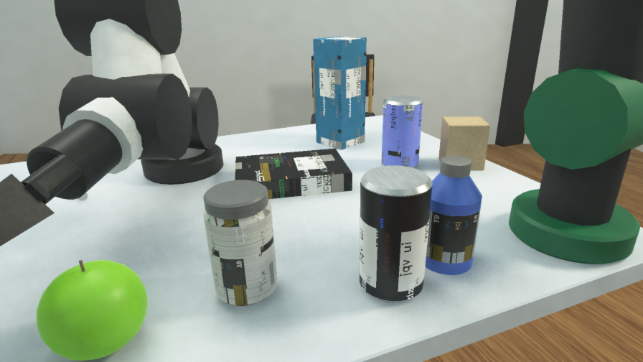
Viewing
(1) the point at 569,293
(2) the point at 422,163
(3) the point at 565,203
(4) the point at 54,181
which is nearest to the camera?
(4) the point at 54,181

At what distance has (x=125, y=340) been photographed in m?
0.33

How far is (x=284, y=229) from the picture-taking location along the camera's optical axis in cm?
53.6

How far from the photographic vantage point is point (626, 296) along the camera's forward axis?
1.70 metres

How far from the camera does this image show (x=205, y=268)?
45.9 centimetres

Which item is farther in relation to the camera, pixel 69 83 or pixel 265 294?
pixel 69 83

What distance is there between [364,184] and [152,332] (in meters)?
0.24

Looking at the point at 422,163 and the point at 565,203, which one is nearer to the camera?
the point at 565,203

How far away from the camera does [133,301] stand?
334 mm

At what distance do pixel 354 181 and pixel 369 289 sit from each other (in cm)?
29.5

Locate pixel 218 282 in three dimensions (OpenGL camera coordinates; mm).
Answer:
(-99, -98, -392)

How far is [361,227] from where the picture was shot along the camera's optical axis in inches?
15.41

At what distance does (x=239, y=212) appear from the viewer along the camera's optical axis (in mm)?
357

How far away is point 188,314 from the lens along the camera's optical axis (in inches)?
15.37

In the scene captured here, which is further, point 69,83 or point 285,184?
point 285,184

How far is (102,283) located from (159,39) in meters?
0.33

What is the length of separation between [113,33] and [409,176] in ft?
1.30

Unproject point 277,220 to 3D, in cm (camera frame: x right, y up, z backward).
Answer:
(-6.1, -5.4, -56.0)

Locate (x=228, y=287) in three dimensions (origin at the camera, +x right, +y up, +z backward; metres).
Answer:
(-0.088, -0.101, -0.386)

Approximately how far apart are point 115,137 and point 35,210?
0.13m

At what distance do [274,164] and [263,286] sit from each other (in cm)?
31.1

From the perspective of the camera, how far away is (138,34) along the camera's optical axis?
1.661 ft

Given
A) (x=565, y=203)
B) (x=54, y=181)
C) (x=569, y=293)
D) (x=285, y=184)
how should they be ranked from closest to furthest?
1. (x=54, y=181)
2. (x=569, y=293)
3. (x=565, y=203)
4. (x=285, y=184)
